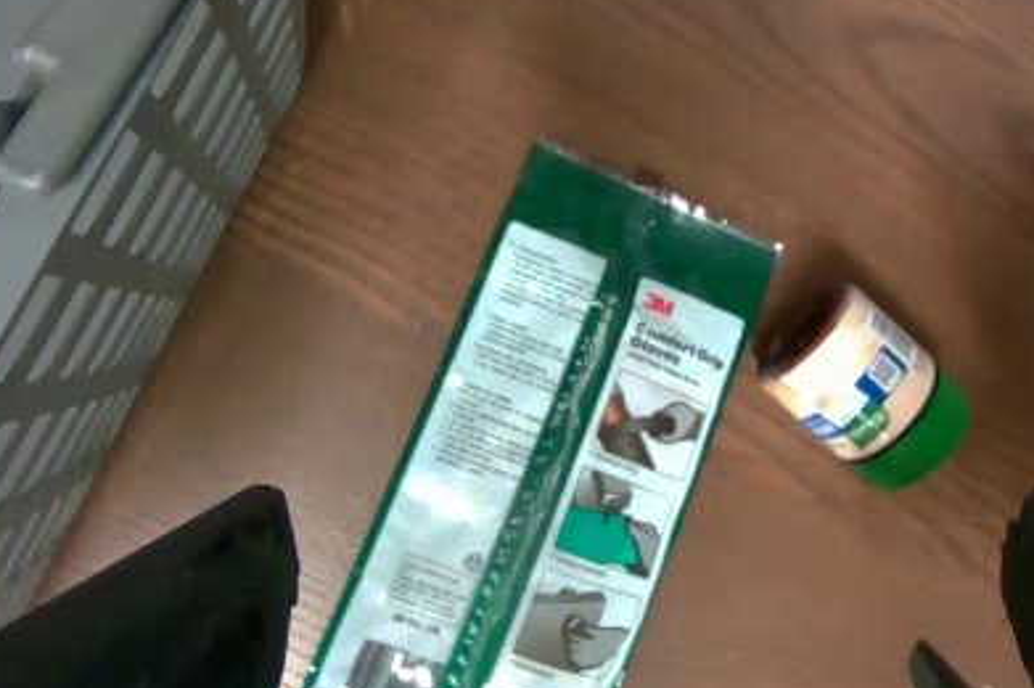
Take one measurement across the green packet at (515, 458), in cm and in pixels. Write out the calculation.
Actual span ~ 13.6 cm
Edges: (418, 419), (680, 526)
Span in the image = sqrt((680 - 418)**2 + (526 - 419)**2) = 283 px
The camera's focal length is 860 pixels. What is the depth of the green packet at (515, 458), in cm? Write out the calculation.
Distance = focal length * actual span / span in the image = 860 * 13.6 / 283 = 41.3 cm
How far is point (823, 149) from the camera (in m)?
0.479
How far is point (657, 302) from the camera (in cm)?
43.1
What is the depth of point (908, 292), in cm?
47.8
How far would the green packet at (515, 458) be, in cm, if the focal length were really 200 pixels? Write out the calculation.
Distance = focal length * actual span / span in the image = 200 * 13.6 / 283 = 9.6 cm
